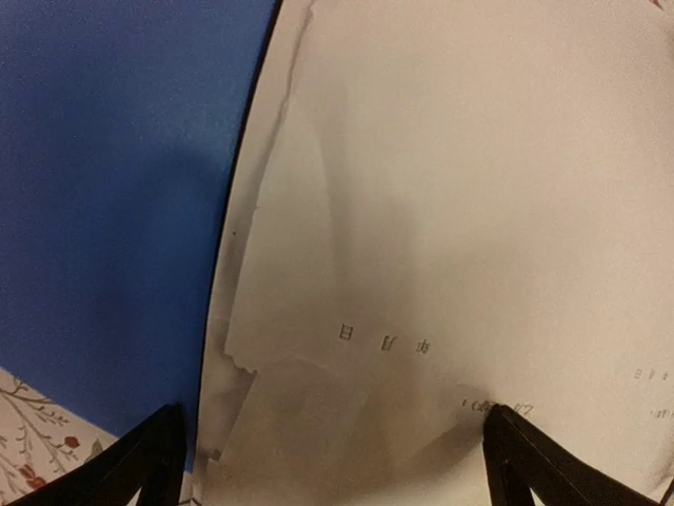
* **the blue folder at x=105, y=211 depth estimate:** 86 mm.
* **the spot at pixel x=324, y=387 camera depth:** 90 mm.
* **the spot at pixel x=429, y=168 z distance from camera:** 83 mm.
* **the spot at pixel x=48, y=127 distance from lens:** 83 mm.
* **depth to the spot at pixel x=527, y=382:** 89 mm.
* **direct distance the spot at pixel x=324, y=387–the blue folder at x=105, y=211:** 78 mm.
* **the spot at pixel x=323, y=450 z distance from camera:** 92 mm.
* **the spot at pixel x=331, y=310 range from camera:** 88 mm.
